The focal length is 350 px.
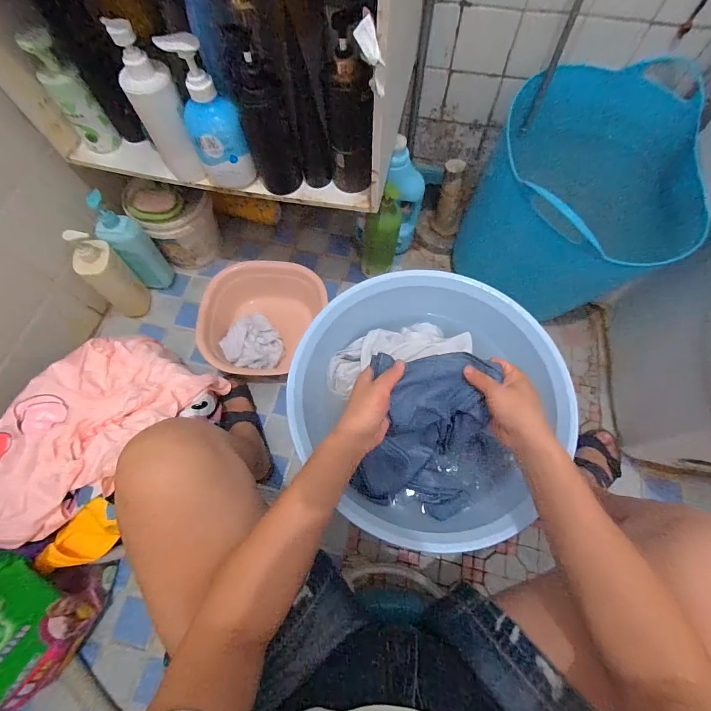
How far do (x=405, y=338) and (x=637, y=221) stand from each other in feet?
1.947

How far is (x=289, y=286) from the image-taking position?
821 millimetres

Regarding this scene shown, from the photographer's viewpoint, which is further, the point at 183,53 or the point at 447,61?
the point at 447,61

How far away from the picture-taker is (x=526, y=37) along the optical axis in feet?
2.259

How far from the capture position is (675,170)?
686mm

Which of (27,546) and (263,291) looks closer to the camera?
(27,546)

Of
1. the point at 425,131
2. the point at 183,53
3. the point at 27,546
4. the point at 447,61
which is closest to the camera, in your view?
the point at 183,53

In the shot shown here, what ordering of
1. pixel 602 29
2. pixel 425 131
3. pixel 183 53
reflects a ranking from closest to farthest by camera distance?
pixel 183 53 → pixel 602 29 → pixel 425 131

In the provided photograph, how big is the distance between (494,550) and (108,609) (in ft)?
2.480

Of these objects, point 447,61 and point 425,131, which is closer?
point 447,61

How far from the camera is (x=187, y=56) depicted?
44.9 cm

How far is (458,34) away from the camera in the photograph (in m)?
0.717

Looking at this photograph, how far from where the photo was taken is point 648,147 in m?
0.709

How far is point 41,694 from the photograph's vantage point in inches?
23.07

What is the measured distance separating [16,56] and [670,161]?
1134 millimetres

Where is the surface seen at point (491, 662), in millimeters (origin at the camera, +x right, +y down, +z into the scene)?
(146, 329, 379)

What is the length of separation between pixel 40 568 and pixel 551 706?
697mm

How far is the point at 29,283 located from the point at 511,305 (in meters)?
0.907

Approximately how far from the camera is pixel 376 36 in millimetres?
354

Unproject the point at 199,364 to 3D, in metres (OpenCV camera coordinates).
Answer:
(-0.368, 0.022, 0.836)

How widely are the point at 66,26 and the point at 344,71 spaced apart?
1.399 feet

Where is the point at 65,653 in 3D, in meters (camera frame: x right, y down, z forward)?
(-0.474, 0.487, 0.578)

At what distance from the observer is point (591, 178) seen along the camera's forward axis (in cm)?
78.6
